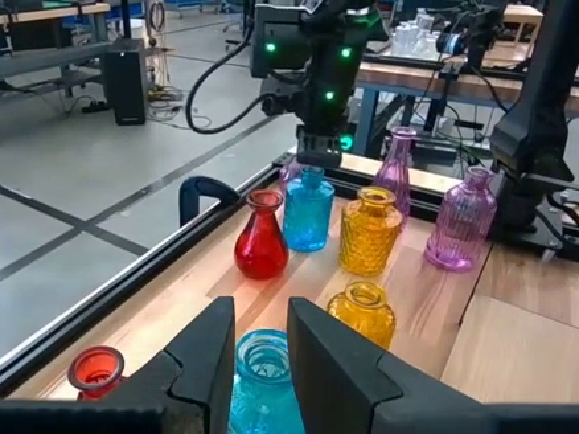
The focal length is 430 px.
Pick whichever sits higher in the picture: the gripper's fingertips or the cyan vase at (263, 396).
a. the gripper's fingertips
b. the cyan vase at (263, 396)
a
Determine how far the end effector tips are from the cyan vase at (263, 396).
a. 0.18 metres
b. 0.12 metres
a
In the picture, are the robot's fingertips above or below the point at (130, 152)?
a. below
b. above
a
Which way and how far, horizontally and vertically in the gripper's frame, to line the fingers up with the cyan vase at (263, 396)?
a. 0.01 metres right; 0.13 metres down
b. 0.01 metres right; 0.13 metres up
a
